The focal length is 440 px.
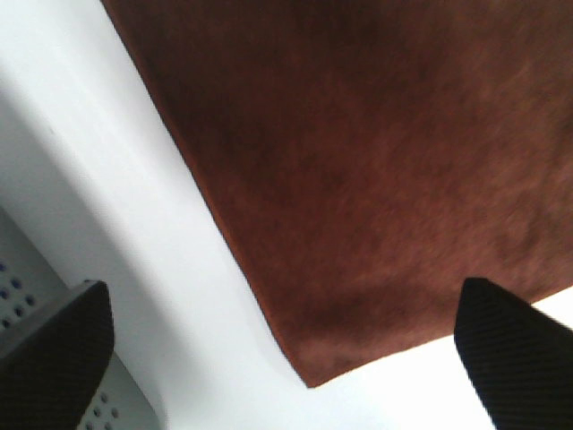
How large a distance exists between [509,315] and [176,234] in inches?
7.47

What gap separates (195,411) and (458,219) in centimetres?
20.1

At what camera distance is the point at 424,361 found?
276 mm

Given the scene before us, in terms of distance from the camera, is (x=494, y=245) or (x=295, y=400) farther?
(x=295, y=400)

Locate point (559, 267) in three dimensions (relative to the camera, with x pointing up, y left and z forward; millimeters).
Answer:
(-41, -158, 258)

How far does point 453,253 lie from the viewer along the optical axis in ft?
0.837

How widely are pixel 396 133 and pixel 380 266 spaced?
77 millimetres

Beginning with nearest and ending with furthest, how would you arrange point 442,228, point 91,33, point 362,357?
point 91,33, point 442,228, point 362,357

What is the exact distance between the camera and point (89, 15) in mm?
217

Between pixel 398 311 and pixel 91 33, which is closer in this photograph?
pixel 91 33

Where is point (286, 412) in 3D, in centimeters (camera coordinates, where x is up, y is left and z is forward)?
(-13.9, -0.1, 28.5)

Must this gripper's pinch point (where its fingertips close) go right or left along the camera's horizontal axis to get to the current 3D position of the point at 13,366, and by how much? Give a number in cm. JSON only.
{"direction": "left", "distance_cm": 4.8}

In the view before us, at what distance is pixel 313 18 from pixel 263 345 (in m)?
0.189

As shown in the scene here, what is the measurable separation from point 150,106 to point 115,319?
129mm

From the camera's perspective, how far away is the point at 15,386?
0.261ft

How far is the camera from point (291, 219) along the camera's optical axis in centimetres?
24.9

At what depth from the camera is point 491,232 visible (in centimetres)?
25.2

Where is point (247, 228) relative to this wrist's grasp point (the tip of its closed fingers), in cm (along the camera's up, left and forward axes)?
(1.3, 2.1, 12.9)

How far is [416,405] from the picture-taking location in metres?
0.284

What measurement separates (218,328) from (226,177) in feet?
0.310

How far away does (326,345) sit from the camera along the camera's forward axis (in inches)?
10.63

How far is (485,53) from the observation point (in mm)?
223

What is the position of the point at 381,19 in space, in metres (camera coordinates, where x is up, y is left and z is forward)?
(0.086, -0.047, 0.217)

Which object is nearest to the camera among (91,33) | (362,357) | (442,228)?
(91,33)

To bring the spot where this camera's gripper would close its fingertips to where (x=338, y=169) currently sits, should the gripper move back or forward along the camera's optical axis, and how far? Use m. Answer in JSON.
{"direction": "forward", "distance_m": 0.120}

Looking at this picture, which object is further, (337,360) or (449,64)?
(337,360)

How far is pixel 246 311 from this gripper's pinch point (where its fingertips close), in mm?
151
